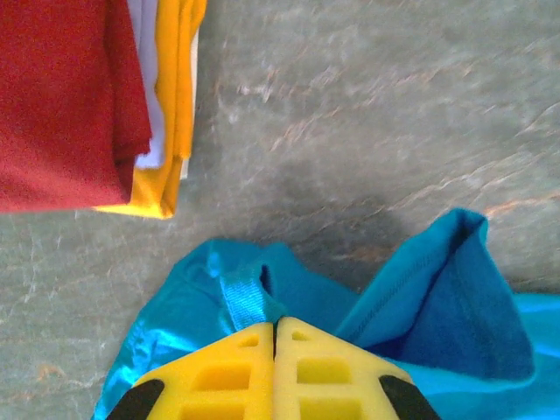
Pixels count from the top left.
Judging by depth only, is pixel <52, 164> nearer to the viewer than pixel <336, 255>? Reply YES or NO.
YES
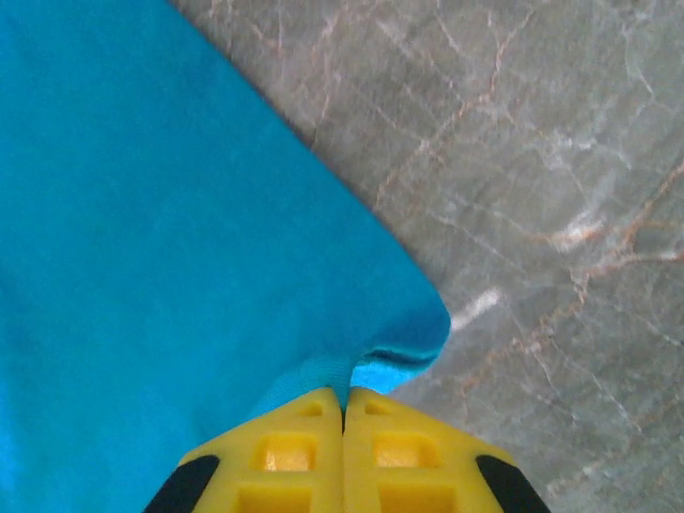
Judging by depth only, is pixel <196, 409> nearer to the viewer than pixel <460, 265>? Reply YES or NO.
NO
